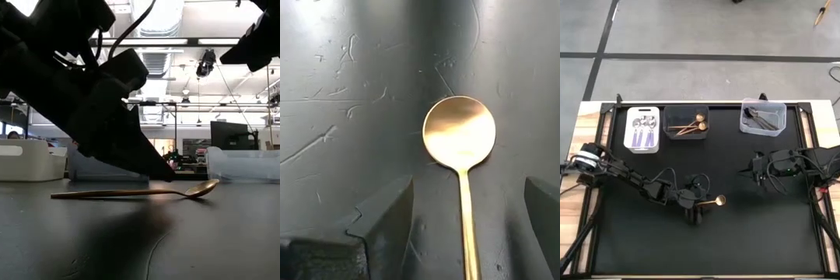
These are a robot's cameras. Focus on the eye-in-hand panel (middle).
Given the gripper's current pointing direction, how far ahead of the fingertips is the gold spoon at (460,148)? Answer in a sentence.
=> Ignoring sideways offset, the gold spoon at (460,148) is ahead of the fingertips along the tool axis by 3.0 cm.
